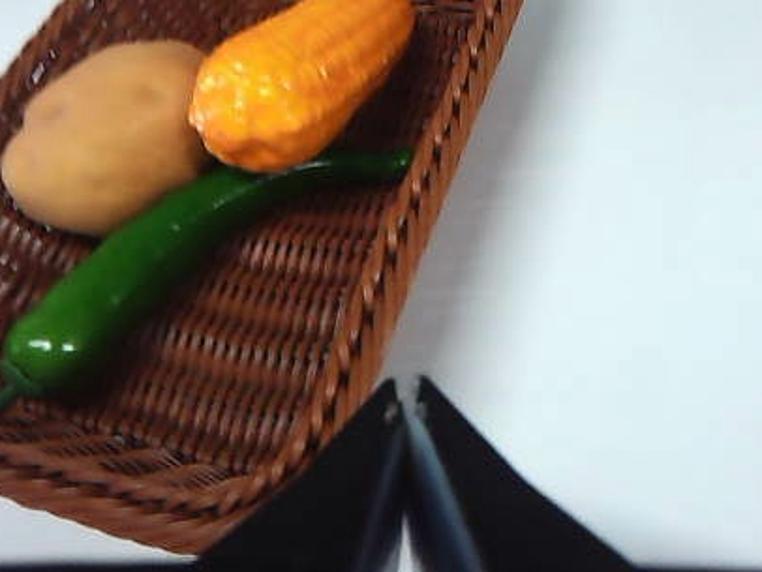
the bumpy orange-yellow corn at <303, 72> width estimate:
4.8 cm
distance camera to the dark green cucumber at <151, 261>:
29.2 cm
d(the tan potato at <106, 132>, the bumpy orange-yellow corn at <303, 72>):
7.4 cm
